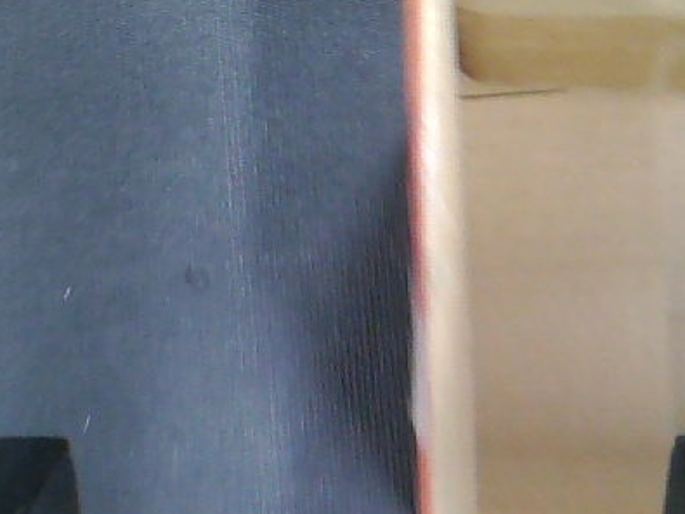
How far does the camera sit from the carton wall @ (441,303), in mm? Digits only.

153

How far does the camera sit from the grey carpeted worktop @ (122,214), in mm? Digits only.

320

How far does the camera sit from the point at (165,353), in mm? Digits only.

314

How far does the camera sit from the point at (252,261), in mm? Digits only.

314

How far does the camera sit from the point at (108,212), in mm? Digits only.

320

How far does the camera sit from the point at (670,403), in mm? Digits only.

297

